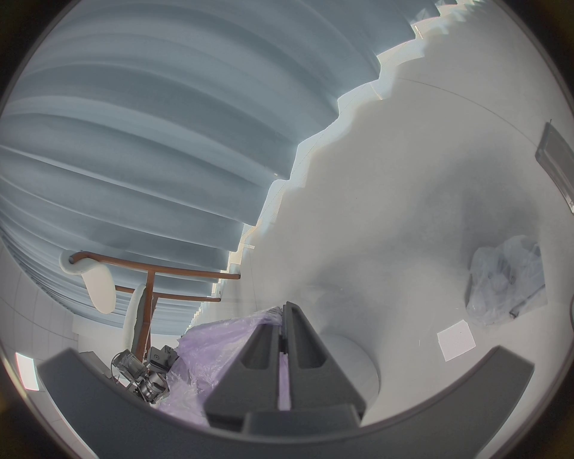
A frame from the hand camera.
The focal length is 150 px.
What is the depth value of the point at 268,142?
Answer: 41.4 centimetres
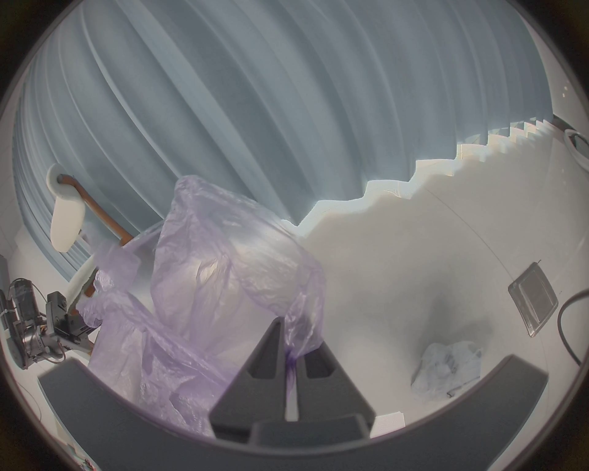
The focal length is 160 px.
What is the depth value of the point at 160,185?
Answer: 42.8 centimetres
